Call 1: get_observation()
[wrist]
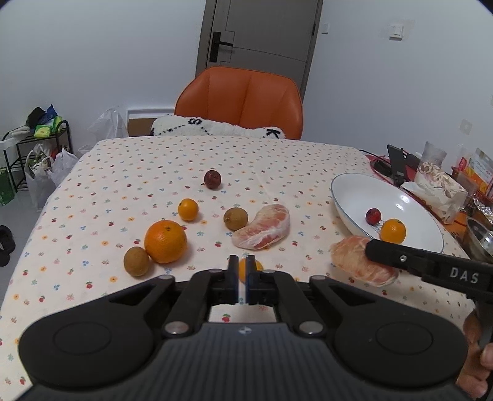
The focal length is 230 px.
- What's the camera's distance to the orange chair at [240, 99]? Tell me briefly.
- 31.4 inches from the camera.
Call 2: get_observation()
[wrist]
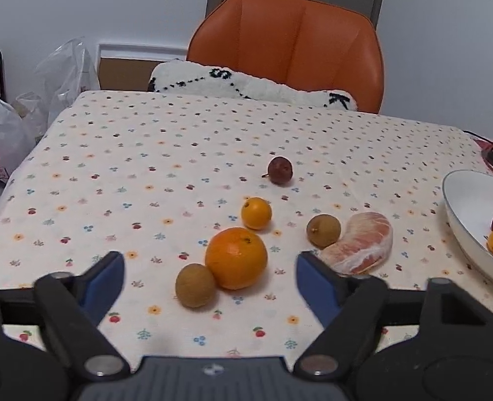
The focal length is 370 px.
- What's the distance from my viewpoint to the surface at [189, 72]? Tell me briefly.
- 30.4 inches, roughly.
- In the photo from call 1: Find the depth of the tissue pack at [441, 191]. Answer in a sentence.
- The depth is 14.1 inches.
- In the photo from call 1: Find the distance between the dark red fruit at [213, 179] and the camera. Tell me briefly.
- Depth: 12.4 inches.
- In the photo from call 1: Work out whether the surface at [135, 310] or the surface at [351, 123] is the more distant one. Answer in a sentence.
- It's the surface at [351, 123].
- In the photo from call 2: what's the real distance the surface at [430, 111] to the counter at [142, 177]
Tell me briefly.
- 53.7 inches or so.
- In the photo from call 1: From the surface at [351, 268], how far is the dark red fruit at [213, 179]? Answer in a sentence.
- They're about 8.5 inches apart.
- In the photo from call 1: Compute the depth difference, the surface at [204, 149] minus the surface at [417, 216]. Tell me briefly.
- Close to 5.0 inches.
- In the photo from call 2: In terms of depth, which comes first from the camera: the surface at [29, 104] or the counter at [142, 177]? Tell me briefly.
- Closer: the counter at [142, 177]
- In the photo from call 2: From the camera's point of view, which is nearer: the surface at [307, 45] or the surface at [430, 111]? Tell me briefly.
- The surface at [307, 45].
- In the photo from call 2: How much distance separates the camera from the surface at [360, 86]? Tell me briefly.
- Roughly 30.1 inches.
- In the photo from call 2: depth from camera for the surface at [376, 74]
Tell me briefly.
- 29.3 inches.
